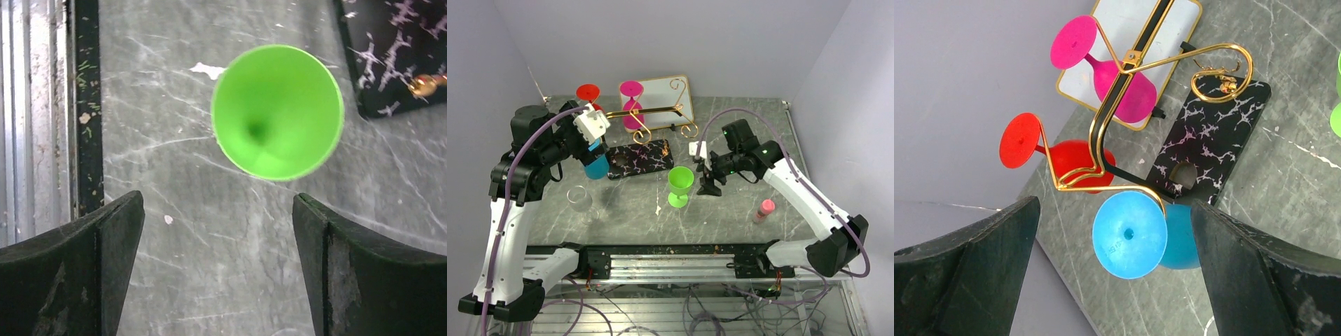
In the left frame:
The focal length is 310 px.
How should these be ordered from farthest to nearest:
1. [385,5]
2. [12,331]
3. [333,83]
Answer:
[385,5] → [333,83] → [12,331]

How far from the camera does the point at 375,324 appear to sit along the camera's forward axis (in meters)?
0.07

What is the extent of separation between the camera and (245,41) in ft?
1.15

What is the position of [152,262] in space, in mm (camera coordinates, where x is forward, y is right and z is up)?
(355, -81, -109)

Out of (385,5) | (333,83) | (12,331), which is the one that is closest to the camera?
(12,331)

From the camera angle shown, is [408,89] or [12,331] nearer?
[12,331]

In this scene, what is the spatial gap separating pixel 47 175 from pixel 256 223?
24.5 centimetres

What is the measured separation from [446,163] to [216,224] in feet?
0.93

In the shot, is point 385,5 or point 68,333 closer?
point 68,333

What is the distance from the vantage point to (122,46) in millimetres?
348

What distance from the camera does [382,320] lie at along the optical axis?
7.0cm

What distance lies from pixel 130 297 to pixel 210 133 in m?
0.21

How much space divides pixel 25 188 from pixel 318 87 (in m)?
0.33

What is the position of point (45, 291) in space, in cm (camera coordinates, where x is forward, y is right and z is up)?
(6.7, -3.9, -2.7)

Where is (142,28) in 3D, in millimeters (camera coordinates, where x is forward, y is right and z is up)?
(348, -93, 160)

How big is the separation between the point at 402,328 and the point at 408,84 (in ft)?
1.12

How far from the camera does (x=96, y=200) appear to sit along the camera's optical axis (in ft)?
1.20

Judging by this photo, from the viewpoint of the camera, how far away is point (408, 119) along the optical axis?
35.5 centimetres

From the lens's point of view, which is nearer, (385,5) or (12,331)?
(12,331)

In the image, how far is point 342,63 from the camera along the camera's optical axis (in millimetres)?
352

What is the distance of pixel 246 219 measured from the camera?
1.165 feet

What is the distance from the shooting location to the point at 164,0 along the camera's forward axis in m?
0.35

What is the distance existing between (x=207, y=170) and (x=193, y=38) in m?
0.15
